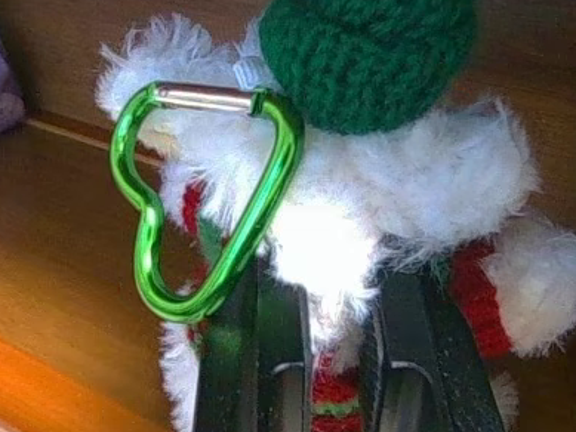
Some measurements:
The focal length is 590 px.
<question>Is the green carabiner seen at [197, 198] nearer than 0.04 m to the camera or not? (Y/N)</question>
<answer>N</answer>
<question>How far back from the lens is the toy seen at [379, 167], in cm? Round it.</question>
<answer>8 cm</answer>
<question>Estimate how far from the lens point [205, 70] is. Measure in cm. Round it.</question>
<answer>10 cm</answer>
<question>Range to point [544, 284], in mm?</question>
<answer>92 mm</answer>
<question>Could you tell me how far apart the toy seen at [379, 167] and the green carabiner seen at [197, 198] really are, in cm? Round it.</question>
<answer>3 cm</answer>
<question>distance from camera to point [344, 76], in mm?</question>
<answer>77 mm</answer>
